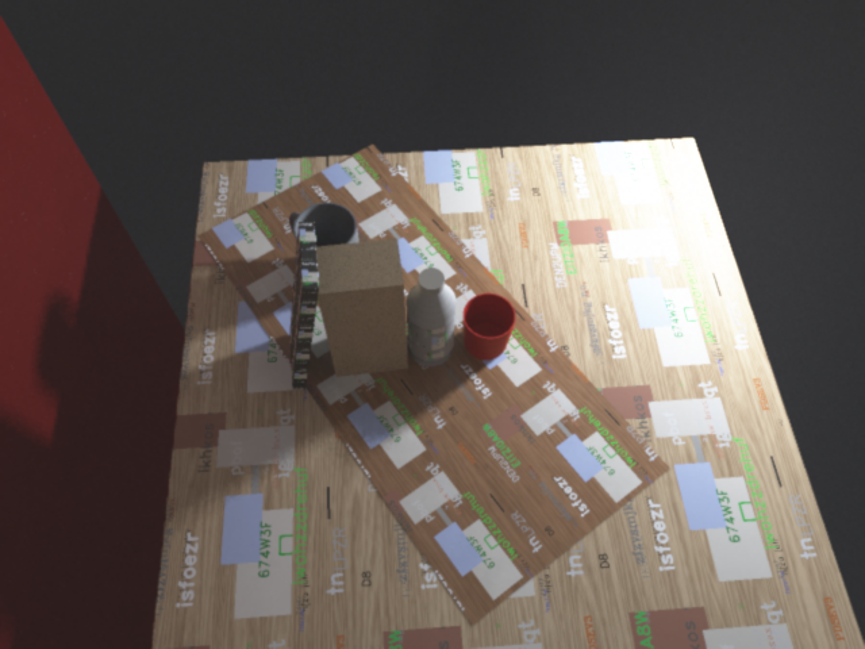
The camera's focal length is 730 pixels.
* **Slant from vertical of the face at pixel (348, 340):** 0 degrees
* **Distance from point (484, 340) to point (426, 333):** 77 mm
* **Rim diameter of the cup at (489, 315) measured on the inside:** 64 mm
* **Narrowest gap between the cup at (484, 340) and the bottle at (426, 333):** 11 mm
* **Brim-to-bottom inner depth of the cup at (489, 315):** 67 mm
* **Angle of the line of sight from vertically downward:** 30 degrees
